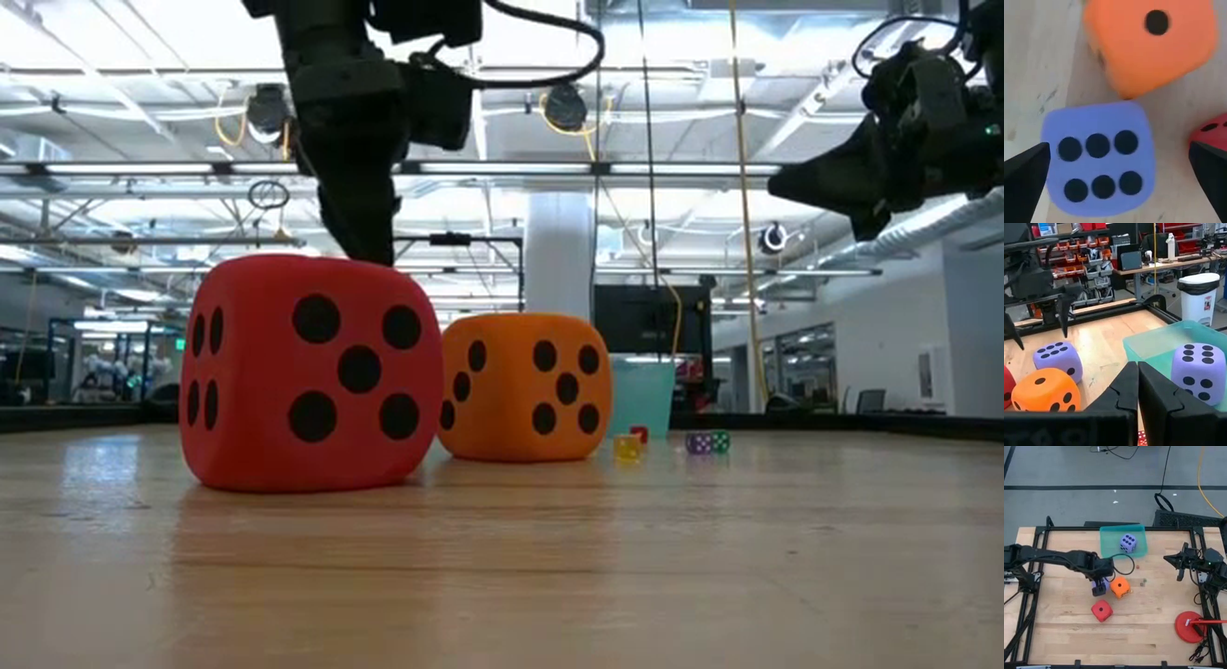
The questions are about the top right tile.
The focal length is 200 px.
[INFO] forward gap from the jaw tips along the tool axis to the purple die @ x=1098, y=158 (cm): 1.6
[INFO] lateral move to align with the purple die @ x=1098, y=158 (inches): left: 0.5
